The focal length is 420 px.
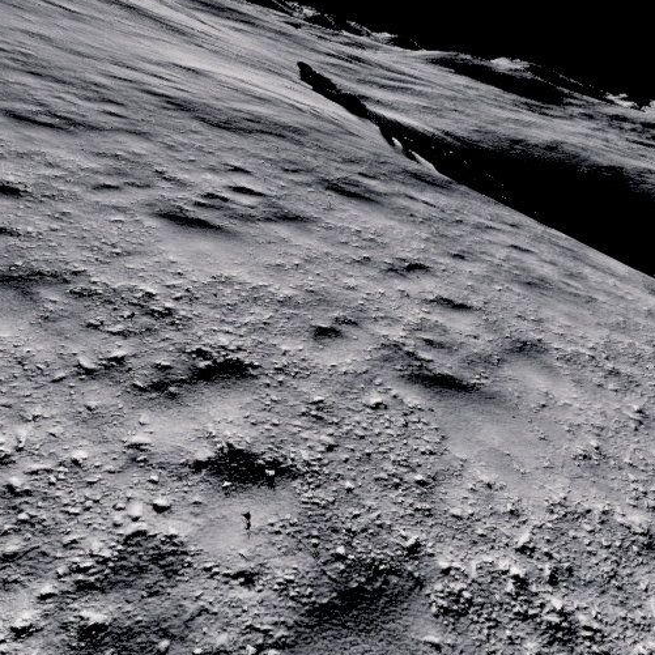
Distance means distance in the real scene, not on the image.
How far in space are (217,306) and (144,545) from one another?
260cm

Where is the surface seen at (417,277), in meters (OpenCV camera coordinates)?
(1.39, -0.75, 6.48)

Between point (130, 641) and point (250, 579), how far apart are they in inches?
25.9

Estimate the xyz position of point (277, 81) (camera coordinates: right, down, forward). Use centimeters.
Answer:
(-243, -1193, 2102)

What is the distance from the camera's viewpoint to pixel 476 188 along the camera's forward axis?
1741cm

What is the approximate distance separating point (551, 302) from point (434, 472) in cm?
497

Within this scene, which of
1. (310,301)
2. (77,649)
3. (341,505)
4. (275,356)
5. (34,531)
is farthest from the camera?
(310,301)

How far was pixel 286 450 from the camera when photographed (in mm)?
3214

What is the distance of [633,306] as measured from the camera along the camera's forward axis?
808cm

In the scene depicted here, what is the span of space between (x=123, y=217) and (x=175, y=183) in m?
1.69

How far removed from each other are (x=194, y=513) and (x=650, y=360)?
22.5 feet

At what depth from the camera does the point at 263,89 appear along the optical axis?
17.9 meters

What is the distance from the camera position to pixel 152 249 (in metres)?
5.13

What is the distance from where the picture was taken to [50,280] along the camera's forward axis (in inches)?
163

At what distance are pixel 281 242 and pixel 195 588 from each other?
480 centimetres

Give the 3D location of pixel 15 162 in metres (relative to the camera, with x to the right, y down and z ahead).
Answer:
(-4.44, -2.33, 6.05)

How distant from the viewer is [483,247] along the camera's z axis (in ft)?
28.0

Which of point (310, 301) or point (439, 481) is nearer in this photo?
point (439, 481)

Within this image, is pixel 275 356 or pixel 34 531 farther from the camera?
pixel 275 356

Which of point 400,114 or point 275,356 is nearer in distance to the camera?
point 275,356

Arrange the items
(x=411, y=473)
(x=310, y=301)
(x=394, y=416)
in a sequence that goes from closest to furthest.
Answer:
(x=411, y=473) → (x=394, y=416) → (x=310, y=301)

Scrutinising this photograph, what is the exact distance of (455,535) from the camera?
2984mm

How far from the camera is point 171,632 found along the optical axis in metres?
2.09
